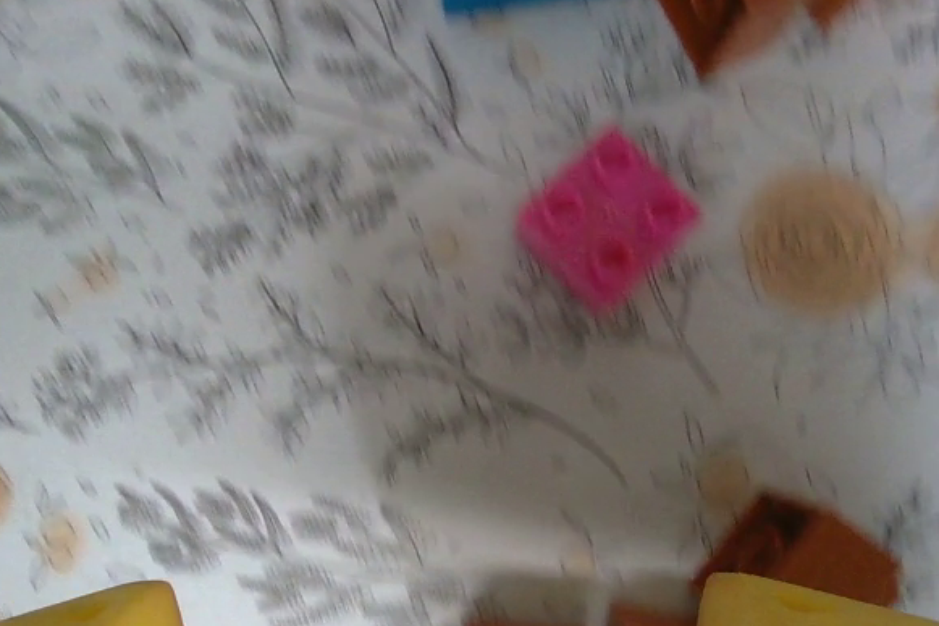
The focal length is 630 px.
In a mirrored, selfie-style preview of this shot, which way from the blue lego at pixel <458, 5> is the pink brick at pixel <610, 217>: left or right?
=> left
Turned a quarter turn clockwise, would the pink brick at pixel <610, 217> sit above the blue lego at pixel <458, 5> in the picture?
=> no
